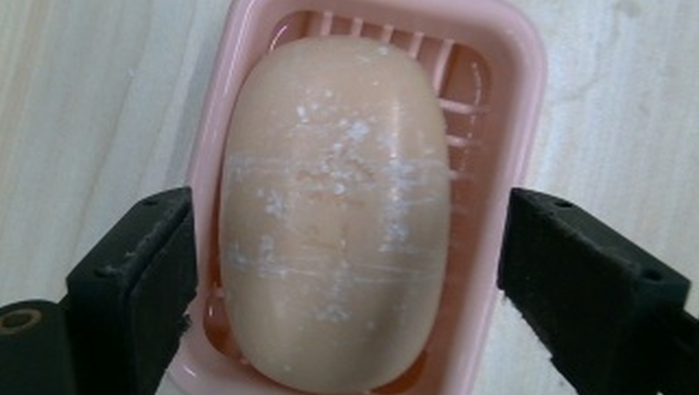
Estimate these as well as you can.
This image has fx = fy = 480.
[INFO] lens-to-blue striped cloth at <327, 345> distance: not visible
